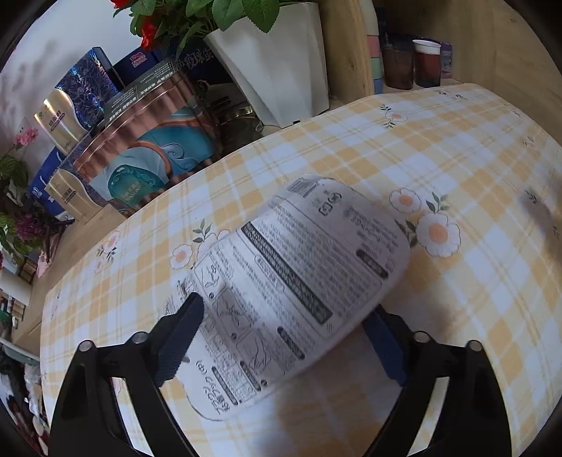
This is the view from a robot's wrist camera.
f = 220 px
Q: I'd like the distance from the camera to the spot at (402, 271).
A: 8.7 centimetres
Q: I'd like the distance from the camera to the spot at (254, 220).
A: 14.0 centimetres
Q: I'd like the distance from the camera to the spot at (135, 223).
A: 24.3 centimetres
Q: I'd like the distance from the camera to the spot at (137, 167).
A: 23.4 centimetres
